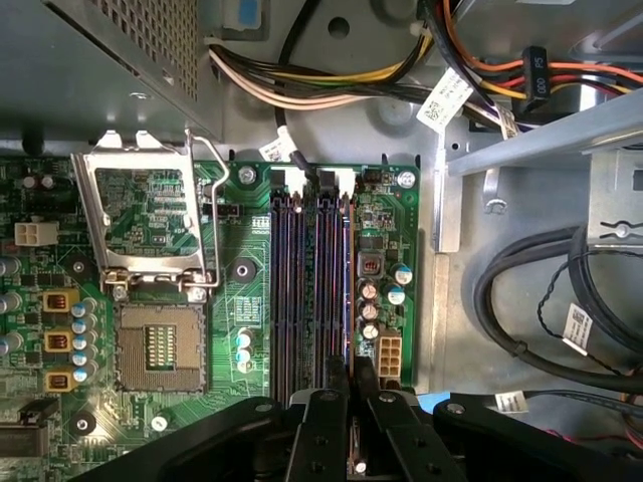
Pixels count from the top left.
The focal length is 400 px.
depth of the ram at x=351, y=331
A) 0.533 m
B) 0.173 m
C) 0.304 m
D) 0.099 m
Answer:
B) 0.173 m
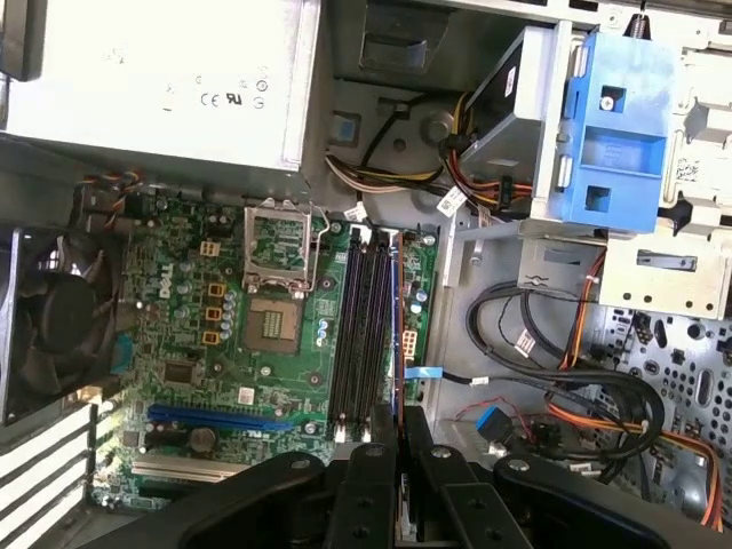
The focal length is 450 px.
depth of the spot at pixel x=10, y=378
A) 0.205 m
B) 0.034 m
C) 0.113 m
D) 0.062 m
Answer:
A) 0.205 m
